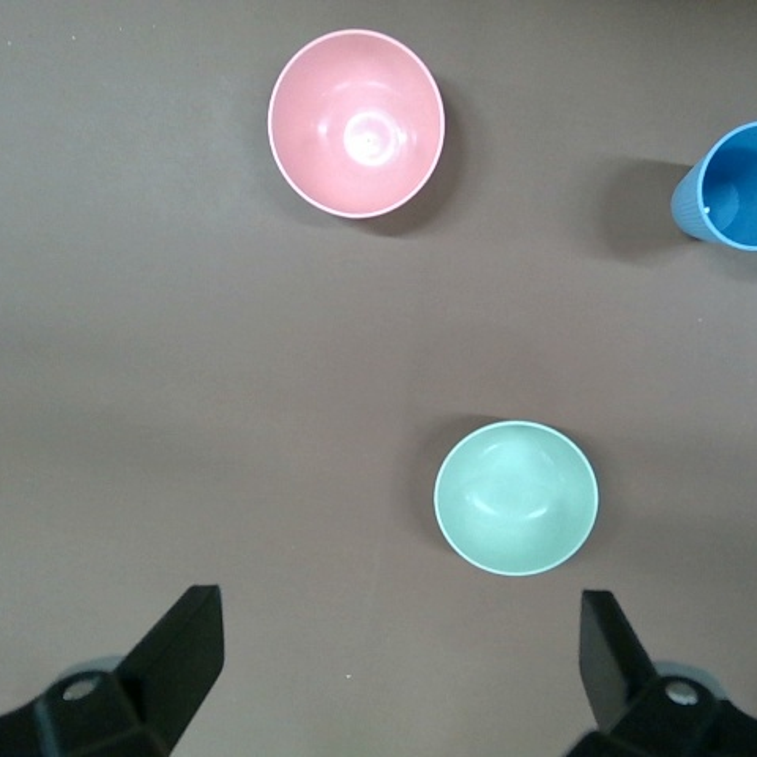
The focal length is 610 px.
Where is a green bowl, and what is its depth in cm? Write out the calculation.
Pixel: (514, 497)
Endpoints: (436, 498), (596, 498)
Size in the image = 596 − 436 = 160 px
Real size ≈ 13.7 cm
Distance from the camera = focal length × real size ÷ size in the image = 610 × 13.7 ÷ 160 = 52.2 cm
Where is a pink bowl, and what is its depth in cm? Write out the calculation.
Pixel: (357, 103)
Endpoints: (268, 123), (443, 123)
Size in the image = 443 − 268 = 175 px
Real size ≈ 13.6 cm
Distance from the camera = focal length × real size ÷ size in the image = 610 × 13.6 ÷ 175 = 47.4 cm
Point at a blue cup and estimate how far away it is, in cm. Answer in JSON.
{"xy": [753, 196], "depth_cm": 47.7}
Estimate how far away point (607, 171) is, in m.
0.51
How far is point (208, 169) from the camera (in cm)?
52.8
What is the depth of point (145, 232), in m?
0.54
